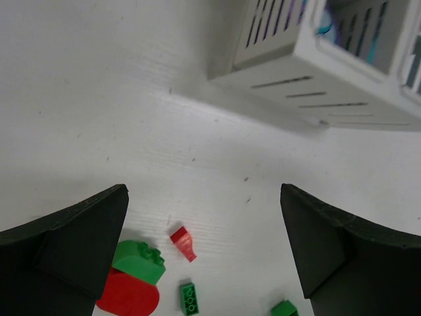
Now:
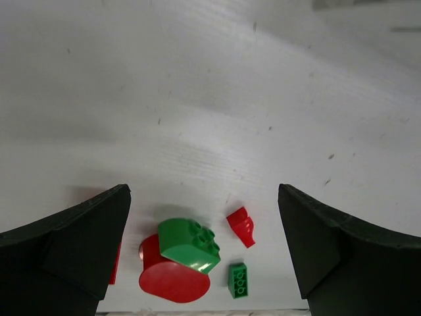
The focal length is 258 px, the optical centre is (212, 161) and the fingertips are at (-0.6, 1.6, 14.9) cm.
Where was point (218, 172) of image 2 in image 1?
[159, 197]
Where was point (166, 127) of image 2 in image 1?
[114, 162]
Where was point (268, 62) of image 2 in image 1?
[184, 113]
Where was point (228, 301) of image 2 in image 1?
out of view
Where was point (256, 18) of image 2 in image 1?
[171, 86]
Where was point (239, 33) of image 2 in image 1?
[160, 96]
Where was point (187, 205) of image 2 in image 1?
[134, 228]
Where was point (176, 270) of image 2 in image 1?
[127, 283]
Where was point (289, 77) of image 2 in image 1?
[200, 122]
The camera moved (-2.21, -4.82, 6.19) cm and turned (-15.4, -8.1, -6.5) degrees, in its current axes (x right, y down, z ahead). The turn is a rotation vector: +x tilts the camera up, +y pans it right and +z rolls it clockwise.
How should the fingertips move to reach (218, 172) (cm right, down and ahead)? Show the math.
Same point in image 1: (159, 197)
Lens distortion: small
Corrected for the turn = (159, 197) rotated by (15.4, 8.1, 6.5) degrees = (197, 123)
Parallax in y = 123 - 172 = -49 px
Pixels from centre = 123 - 161 = -38 px
Depth = (focal length * move down - pixels from centre * move ahead) / parallax = (258 * (-4.82) - (-38) * 6.19) / (-49) = (-1243.56 - (-235.22)) / (-49) = -1008.34 / (-49) = 20.6 cm
Right of the camera = (x - centre x) * depth / focal length = (218 - 212) * 20.6 / 258 = 0.5 cm
Down from the camera = (y - centre y) * depth / focal length = (172 - 161) * 20.6 / 258 = 0.9 cm
From the fingertips = (right, down, depth) - fingertips = (0.5, 0.9, 20.6) - (-0.6, 1.6, 14.9) = (1.1, -0.7, 5.7) cm
Would the fingertips close on that exact spot? no
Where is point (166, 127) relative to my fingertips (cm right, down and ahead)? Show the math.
Same point in image 1: (114, 162)
Lens distortion: small
Corrected for the turn = (114, 162) rotated by (15.4, 8.1, 6.5) degrees = (155, 83)
Parallax in y = 83 - 127 = -44 px
Pixels from centre = 83 - 161 = -78 px
Depth = (focal length * move down - pixels from centre * move ahead) / parallax = (258 * (-4.82) - (-78) * 6.19) / (-44) = (-1243.56 - (-482.82)) / (-44) = -760.74 / (-44) = 17.3 cm
Right of the camera = (x - centre x) * depth / focal length = (166 - 212) * 17.3 / 258 = -3.1 cm
Down from the camera = (y - centre y) * depth / focal length = (127 - 161) * 17.3 / 258 = -2.3 cm
From the fingertips = (right, down, depth) - fingertips = (-3.1, -2.3, 17.3) - (-0.6, 1.6, 14.9) = (-2.5, -3.9, 2.4) cm
Would the fingertips close on that exact spot? no
